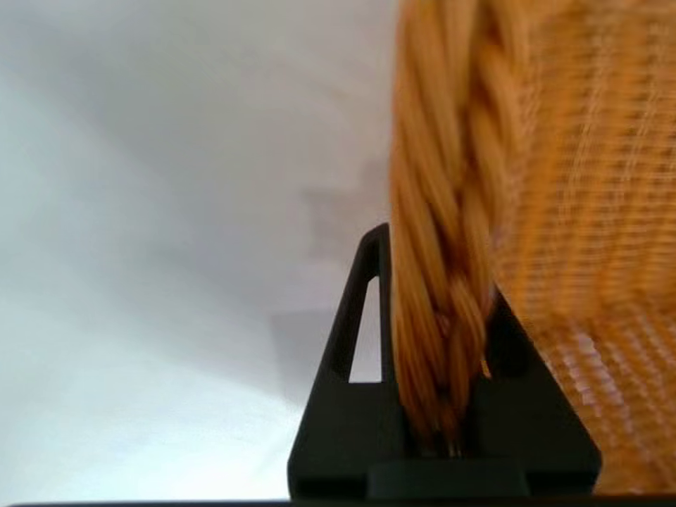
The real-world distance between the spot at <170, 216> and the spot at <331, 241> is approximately 2.0 inches.
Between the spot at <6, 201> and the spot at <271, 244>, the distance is 2.8 inches.
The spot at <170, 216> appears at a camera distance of 5.5 inches.
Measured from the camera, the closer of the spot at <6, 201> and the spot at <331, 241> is the spot at <6, 201>.
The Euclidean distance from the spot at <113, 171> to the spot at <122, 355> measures 2.7 inches.
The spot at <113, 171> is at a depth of 5.1 inches.
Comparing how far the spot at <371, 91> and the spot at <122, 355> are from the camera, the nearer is the spot at <371, 91>.
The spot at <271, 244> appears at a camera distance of 6.0 inches.
